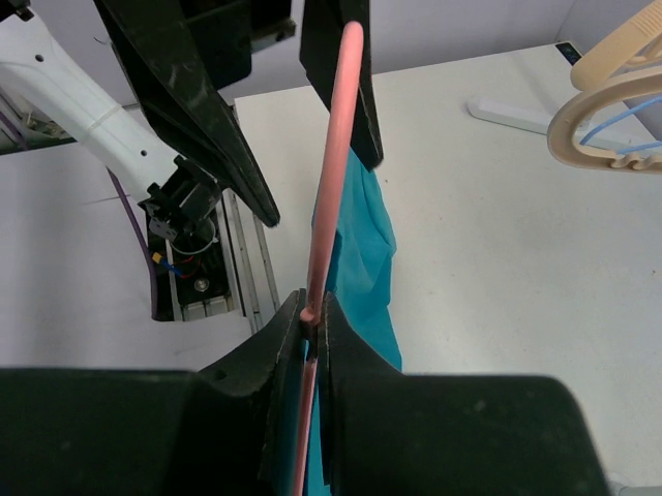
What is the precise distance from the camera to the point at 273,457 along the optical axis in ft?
0.207

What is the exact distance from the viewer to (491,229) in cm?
61.0

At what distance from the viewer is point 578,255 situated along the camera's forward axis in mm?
590

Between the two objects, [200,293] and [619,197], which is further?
[619,197]

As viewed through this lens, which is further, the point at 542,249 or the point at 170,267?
the point at 542,249

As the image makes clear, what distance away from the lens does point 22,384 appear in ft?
0.108

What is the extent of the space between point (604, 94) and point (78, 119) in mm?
447

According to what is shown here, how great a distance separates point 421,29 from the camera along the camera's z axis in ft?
2.475

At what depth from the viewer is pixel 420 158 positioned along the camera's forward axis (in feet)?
2.214

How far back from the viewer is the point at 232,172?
0.180 metres

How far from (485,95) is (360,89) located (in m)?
0.663

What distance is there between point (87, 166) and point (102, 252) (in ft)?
0.569

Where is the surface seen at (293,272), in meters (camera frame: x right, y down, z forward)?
(-0.054, 0.026, 0.573)

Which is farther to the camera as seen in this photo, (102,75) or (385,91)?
(385,91)

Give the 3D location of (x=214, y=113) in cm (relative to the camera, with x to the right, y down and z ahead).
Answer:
(-4.6, -5.6, 16.0)

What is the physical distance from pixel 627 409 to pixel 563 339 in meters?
0.103

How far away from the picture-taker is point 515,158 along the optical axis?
678mm

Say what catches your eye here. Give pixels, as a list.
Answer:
- wire [336, 155]
- shirt [367, 248]
